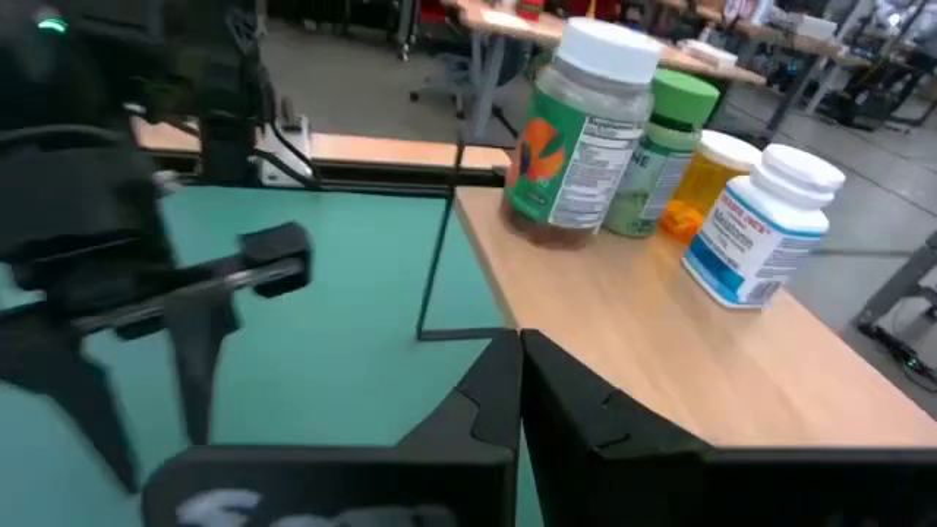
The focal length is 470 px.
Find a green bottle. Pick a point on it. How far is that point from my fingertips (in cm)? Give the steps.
Where the fingertips would meet: pixel (516, 346), depth ≈ 10.9 cm
Green bottle: pixel (684, 94), depth ≈ 25.5 cm
Ahead = object depth - fingertip depth = 25.5 - 10.9 = 14.6 cm
Right of the fingertips ≈ 10.5 cm
Down from the fingertips ≈ -11.2 cm
Total distance = sqrt(ahead^2 + right^2 + down^2) = sqrt(14.6^2 + 10.5^2 + (-11.2)^2) = 21.2 cm
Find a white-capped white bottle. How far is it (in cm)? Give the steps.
Pixel: (766, 226)
Opposite edges: (724, 187), (804, 258)
Apparent span = sqrt((804 - 724)^2 + (258 - 187)^2) = 107 px
True span ≈ 5.4 cm
Depth = focal length * true span / apparent span = 470 * 5.4 / 107 = 23.7 cm
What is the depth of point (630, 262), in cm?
28.1
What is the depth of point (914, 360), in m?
2.035
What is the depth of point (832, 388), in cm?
22.9
